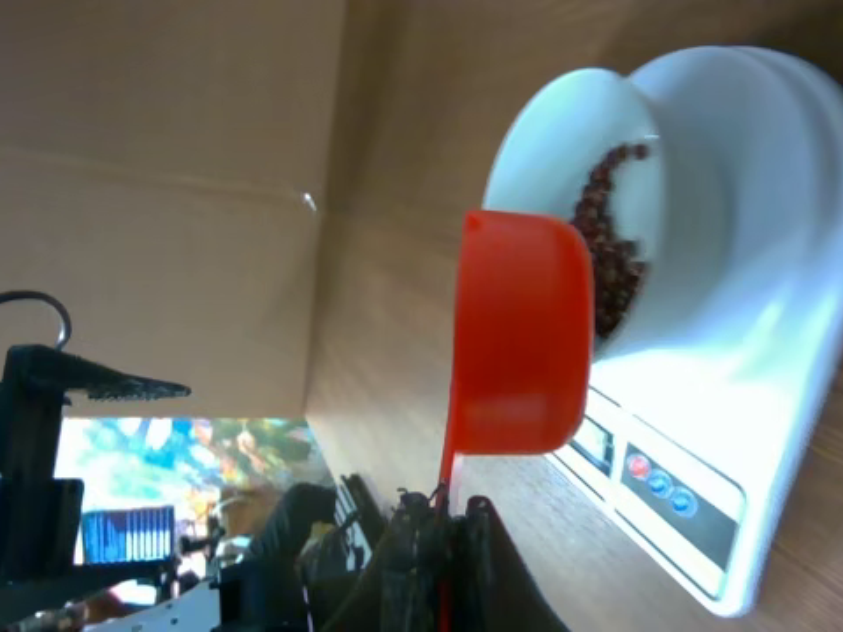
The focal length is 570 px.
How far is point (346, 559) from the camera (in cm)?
63.0
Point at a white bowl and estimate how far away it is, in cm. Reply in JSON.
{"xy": [589, 114], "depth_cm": 23.9}
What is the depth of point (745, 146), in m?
0.200
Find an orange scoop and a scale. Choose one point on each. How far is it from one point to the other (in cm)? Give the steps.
Orange scoop: at (522, 297), depth: about 10.8 cm
Scale: at (761, 185), depth: about 19.5 cm
Gap in the image plane: about 10.1 cm
Depth gap = 19.5 - 10.8 = 8.7 cm
Straight-line distance = sqrt(gap in the image plane^2 + depth gap^2) = sqrt(10.1^2 + 8.7^2) = 13.3 cm
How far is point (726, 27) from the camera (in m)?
0.259
